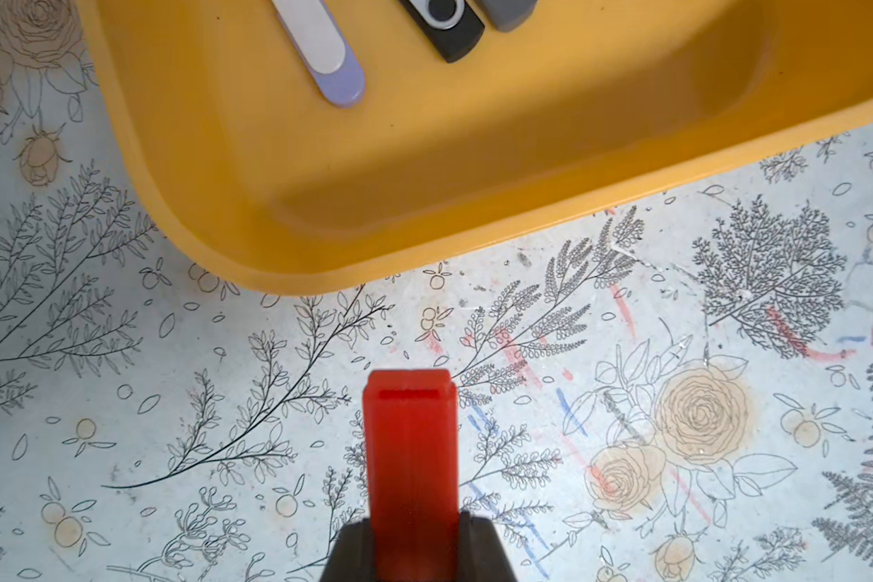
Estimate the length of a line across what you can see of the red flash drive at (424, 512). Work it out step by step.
Real size ≈ 1.4 cm
Edge pixels: (370, 513), (458, 512)
Apparent size = √((458 − 370)² + (513 − 512)²) = 88 px
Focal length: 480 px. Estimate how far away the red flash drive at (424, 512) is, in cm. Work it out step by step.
Depth = focal length × real size / apparent size = 480 × 1.4 / 88 = 7.6 cm
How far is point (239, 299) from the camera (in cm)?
19.7
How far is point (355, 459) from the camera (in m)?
0.198
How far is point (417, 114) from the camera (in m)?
0.189
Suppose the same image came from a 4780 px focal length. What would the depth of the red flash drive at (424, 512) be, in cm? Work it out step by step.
Depth = focal length × real size / apparent size = 4780 × 1.4 / 88 = 76.0 cm
